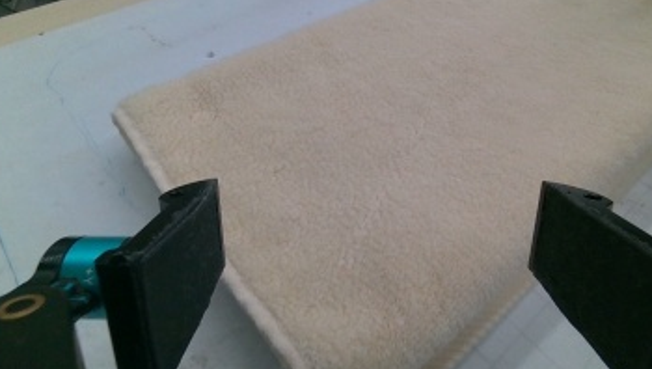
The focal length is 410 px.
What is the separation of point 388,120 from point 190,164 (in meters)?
0.096

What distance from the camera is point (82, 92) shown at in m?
0.248

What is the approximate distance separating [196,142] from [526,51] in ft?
0.641

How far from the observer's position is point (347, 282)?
5.66 inches

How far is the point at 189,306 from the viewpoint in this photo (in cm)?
8.2

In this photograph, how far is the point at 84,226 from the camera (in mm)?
190

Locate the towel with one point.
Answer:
(427, 155)

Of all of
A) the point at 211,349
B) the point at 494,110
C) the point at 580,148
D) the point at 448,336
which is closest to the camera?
the point at 448,336

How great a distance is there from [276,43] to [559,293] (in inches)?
7.73

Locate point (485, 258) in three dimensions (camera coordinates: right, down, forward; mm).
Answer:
(59, 27, 148)

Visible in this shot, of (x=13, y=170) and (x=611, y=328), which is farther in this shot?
(x=13, y=170)

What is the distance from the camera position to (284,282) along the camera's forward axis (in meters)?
0.145

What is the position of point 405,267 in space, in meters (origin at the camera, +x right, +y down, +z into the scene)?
(0.029, 0.030, 0.146)

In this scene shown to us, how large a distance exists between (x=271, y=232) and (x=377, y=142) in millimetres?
67

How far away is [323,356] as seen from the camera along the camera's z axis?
0.411ft

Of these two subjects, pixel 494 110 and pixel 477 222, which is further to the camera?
pixel 494 110

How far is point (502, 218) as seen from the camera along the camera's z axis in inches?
6.25

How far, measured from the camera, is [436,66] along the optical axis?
227mm
